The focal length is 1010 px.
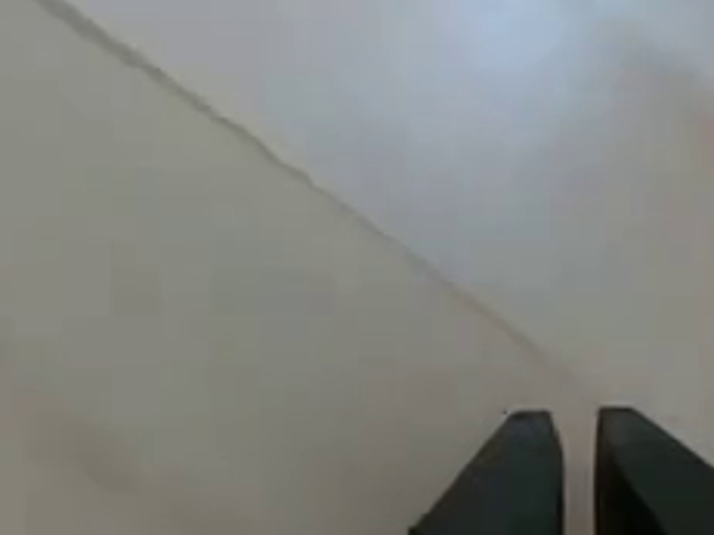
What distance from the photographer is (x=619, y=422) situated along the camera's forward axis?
3.95 inches

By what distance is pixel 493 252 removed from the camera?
139 mm

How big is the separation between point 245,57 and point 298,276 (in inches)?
1.25

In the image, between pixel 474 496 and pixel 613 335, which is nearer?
pixel 474 496

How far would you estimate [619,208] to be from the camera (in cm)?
13.7

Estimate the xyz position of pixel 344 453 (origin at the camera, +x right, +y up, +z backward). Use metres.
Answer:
(-0.001, -0.026, -0.139)

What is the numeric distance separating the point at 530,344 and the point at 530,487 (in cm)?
5.5

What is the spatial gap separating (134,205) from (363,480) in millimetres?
50

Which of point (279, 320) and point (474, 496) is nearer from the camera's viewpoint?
point (474, 496)

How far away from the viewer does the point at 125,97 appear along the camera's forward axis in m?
0.145

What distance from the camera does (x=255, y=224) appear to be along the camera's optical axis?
0.142 metres

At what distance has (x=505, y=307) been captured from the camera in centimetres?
13.8

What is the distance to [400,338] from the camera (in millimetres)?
139

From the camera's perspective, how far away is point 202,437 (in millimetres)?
141

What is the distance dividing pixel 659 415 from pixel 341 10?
0.072 metres

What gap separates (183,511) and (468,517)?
0.073 m

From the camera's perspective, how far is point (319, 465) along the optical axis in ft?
0.457

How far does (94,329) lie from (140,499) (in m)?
0.024

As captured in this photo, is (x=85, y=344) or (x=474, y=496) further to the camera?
(x=85, y=344)

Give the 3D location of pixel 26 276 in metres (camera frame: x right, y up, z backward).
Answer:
(-0.045, -0.001, -0.145)

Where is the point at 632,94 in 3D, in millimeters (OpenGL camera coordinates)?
(39, 24, -138)
